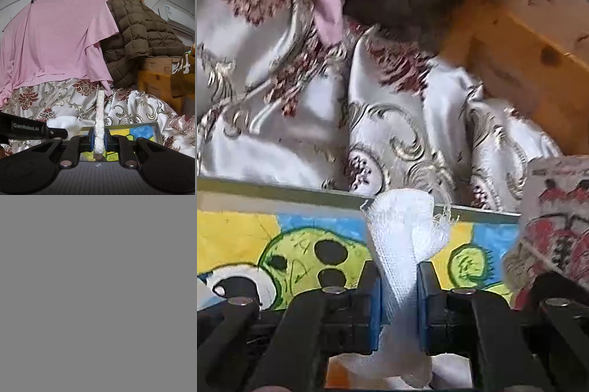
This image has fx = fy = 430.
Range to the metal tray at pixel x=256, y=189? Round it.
0.31 meters
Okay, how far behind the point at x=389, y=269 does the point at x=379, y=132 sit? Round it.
0.29 meters
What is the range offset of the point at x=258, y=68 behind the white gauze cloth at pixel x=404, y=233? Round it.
0.29 meters
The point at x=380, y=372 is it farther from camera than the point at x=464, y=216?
nope
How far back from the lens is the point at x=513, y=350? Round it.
0.07 meters
